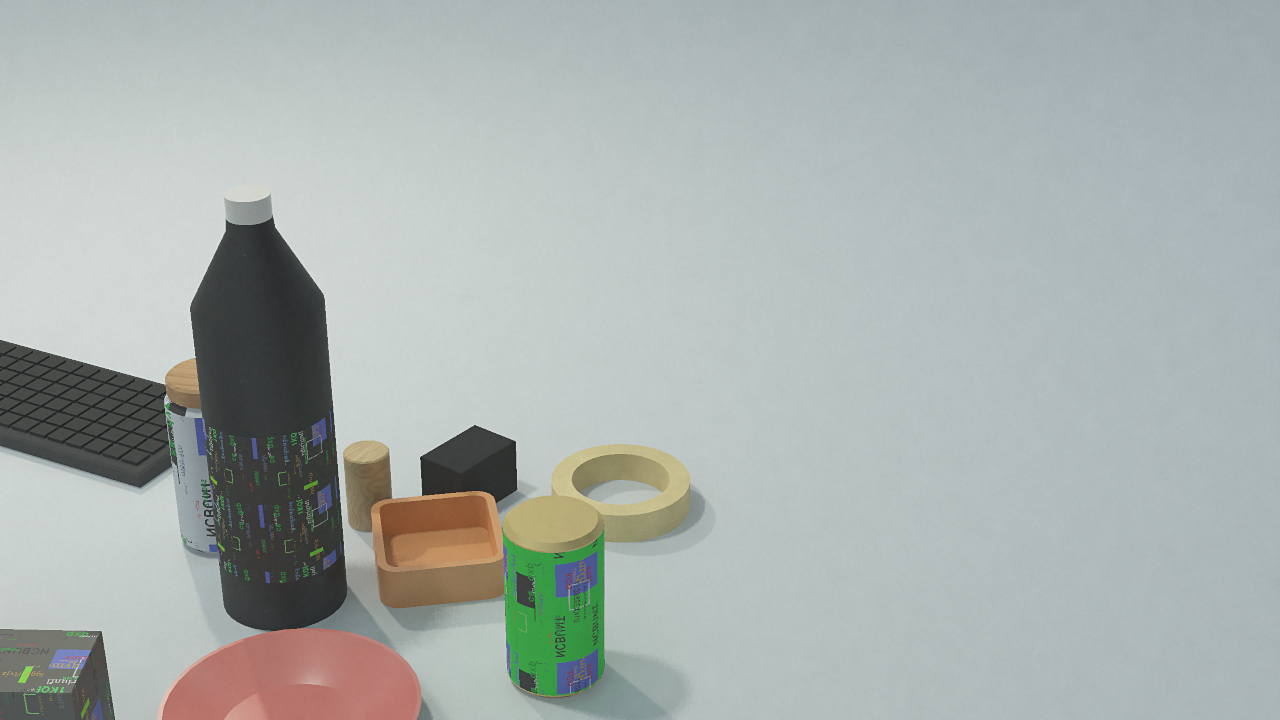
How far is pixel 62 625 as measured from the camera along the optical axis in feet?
4.346

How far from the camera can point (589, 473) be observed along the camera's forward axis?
1.491 m

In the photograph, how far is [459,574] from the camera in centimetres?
134.2

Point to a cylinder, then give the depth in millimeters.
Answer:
(366, 480), 1413 millimeters

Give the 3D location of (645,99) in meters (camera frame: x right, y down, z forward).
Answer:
(0.007, -0.318, 2.307)

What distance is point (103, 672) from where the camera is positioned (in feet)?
3.924

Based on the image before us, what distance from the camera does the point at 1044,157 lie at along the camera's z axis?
7.027ft

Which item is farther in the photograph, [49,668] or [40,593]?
[40,593]

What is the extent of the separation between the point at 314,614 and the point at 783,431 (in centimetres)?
44.5

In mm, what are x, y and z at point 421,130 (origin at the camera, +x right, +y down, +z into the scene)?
(-255, -268, 2207)

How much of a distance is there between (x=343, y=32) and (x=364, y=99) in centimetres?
27.4

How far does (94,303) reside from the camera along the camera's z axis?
1.787 metres

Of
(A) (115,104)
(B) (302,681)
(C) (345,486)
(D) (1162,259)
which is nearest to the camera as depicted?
(B) (302,681)

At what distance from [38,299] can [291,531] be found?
24.88 inches

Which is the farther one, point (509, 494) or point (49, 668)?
point (509, 494)

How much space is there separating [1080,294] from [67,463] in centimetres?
94.5

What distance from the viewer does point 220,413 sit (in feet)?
4.096

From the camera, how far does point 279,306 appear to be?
48.02 inches

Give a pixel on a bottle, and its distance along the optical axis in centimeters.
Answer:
(268,424), 124.6 centimeters
